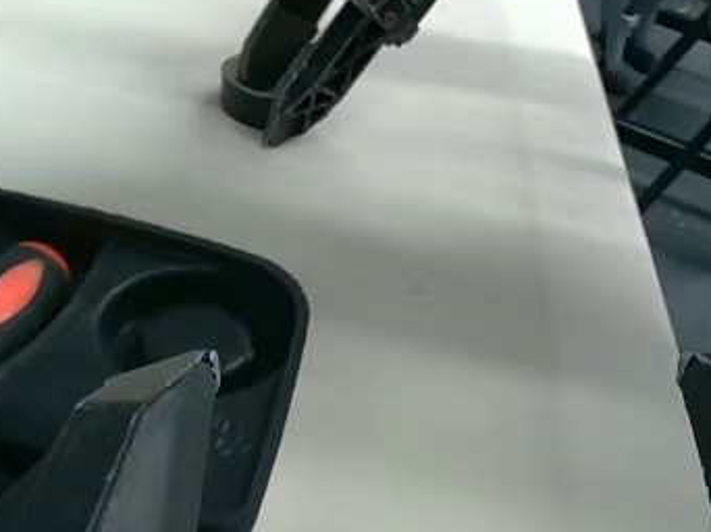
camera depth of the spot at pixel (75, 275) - 10.6 inches
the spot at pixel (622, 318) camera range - 12.4 inches
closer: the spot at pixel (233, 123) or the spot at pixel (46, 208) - The spot at pixel (46, 208)
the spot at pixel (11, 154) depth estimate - 13.3 inches
